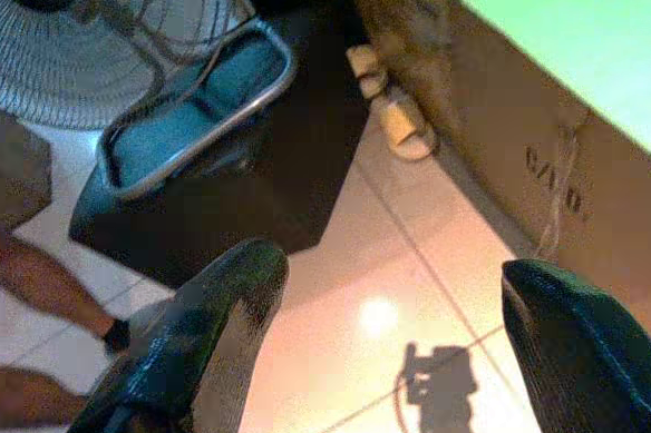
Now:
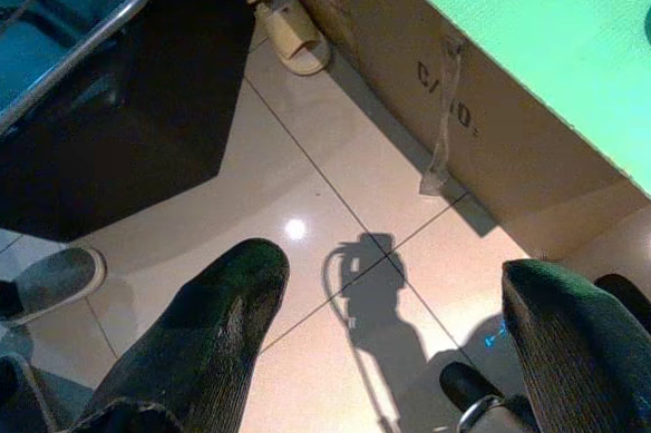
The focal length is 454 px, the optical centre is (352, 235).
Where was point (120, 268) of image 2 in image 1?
hidden
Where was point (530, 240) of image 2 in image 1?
hidden
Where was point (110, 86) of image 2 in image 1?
[244, 154]
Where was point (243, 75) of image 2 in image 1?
[353, 158]
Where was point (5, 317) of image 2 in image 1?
[112, 350]
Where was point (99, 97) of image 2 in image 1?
[233, 163]
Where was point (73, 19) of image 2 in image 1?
[225, 101]
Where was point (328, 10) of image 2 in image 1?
[439, 103]
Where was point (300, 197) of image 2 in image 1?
[395, 274]
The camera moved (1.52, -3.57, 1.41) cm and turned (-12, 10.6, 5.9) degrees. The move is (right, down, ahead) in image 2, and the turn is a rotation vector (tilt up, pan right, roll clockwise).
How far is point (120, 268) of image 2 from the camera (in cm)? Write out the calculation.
In image 1: hidden, so can't triangulate
Depth by eye ≈ 85.4 cm
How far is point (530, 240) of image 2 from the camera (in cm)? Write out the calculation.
In image 1: hidden, so can't triangulate
Depth by eye ≈ 68.6 cm
